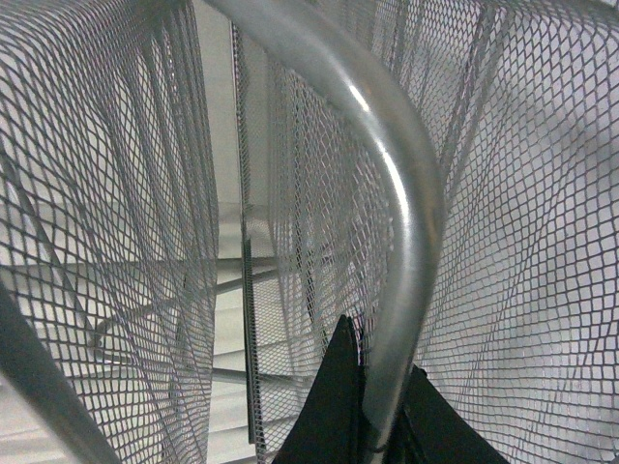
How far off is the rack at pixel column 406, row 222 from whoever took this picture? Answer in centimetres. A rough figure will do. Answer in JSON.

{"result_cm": 8}

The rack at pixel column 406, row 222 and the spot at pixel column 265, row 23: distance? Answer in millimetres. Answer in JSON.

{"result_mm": 47}

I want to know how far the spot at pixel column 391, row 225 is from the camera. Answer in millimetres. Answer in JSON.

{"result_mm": 81}

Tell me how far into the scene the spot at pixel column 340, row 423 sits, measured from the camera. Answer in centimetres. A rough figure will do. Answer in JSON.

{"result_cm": 6}

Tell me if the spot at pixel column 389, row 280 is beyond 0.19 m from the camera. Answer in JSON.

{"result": false}

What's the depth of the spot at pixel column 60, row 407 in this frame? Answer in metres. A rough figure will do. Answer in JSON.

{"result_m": 0.11}

